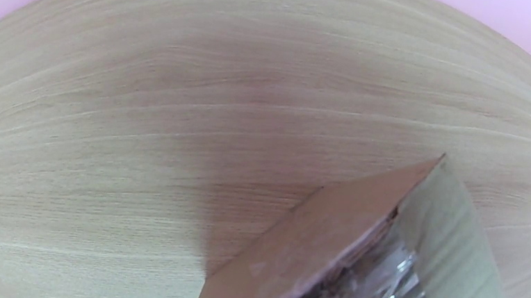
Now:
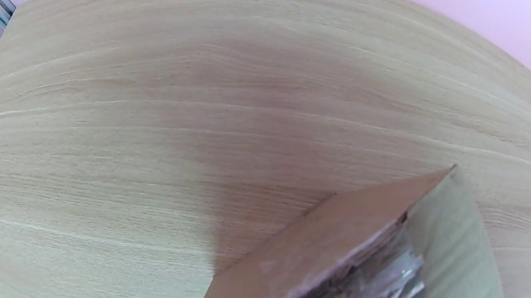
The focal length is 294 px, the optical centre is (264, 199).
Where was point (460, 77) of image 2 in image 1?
[438, 54]
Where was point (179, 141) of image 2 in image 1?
[148, 147]
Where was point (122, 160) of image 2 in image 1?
[95, 171]
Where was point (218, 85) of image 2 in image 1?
[183, 86]
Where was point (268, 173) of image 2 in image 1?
[240, 171]
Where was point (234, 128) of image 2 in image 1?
[202, 128]
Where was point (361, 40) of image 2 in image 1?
[329, 24]
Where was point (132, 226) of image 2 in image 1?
[110, 237]
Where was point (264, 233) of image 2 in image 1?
[240, 233]
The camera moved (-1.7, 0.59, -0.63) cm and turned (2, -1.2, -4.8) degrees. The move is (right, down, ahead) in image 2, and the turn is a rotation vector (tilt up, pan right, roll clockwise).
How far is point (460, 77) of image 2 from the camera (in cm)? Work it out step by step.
In image 1: (438, 54)
Lens distortion: too large to triangulate
Depth by eye ~ 28.5 cm
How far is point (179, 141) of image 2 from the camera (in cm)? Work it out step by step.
In image 1: (148, 147)
Lens distortion: too large to triangulate
Depth by eye ~ 24.7 cm
